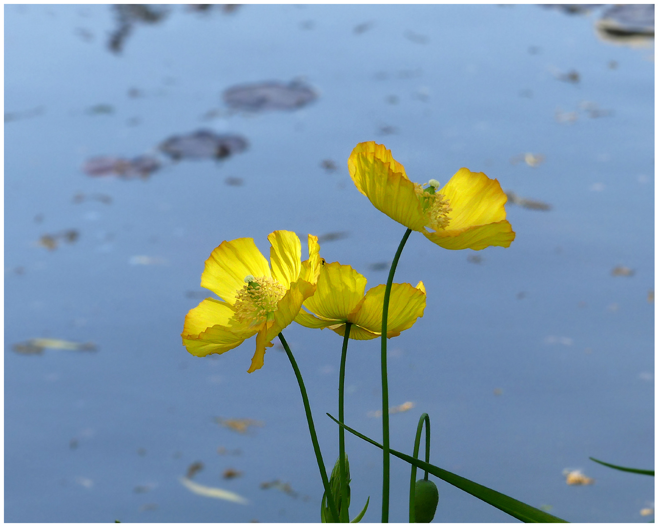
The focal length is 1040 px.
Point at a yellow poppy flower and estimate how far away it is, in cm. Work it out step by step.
Location: (433, 204)
Edges: (348, 166), (514, 233)
Apparent size = √((514 − 348)² + (233 − 166)²) = 179 px
Real size ≈ 7.1 cm
Depth = focal length × real size ÷ apparent size = 1040 × 7.1 ÷ 179 = 41.3 cm
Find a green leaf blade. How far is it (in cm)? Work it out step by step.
Location: (474, 489)
Edges: (327, 414), (566, 522)
Apparent size = √((566 − 327)² + (522 − 414)²) = 262 px
Real size ≈ 9.6 cm
Depth = focal length × real size ÷ apparent size = 1040 × 9.6 ÷ 262 = 38.1 cm
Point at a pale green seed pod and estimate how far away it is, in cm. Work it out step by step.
Location: (425, 500)
Edges: (423, 522), (427, 479)
Apparent size = √((427 − 423)² + (522 − 479)²) = 43 px
Real size ≈ 1.8 cm
Depth = focal length × real size ÷ apparent size = 1040 × 1.8 ÷ 43 = 43.5 cm
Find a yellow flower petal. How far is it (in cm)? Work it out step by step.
Location: (280, 319)
Edges: (247, 372), (306, 281)
Apparent size = √((306 − 247)² + (372 − 281)²) = 108 px
Real size ≈ 4.0 cm
Depth = focal length × real size ÷ apparent size = 1040 × 4.0 ÷ 108 = 38.5 cm
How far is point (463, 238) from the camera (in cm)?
39.8
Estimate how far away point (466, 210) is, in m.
0.428
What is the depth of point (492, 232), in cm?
39.5
